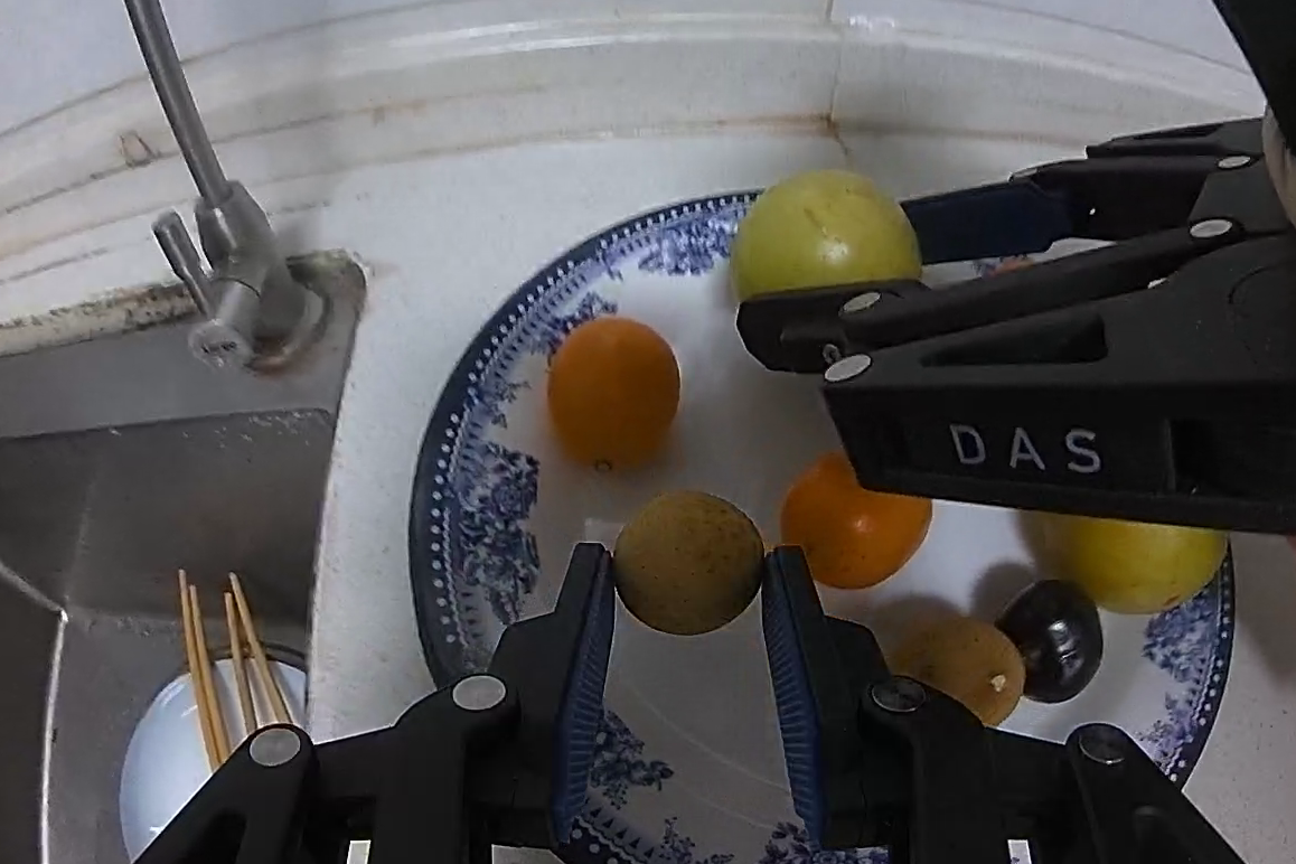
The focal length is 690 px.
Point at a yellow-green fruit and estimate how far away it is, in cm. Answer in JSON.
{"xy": [822, 228], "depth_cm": 15.2}
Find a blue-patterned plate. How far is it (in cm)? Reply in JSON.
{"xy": [692, 835], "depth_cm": 11.2}
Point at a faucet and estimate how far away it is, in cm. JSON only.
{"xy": [256, 315], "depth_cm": 18.2}
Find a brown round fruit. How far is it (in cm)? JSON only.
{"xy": [965, 658], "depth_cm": 12.0}
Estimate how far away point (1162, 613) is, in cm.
14.1
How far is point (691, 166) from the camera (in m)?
0.257
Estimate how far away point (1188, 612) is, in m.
0.139
